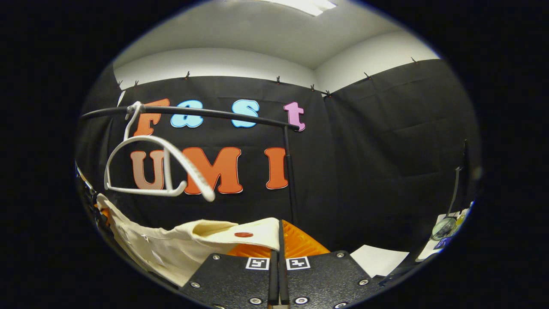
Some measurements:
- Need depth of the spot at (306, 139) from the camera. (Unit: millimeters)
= 1102
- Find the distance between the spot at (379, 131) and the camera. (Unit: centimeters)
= 83.1
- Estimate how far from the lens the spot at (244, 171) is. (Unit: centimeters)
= 84.7
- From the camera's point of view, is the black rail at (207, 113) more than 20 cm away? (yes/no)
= yes
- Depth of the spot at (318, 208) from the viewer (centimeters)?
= 103.4
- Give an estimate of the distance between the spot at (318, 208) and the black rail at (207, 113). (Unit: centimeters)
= 110.2
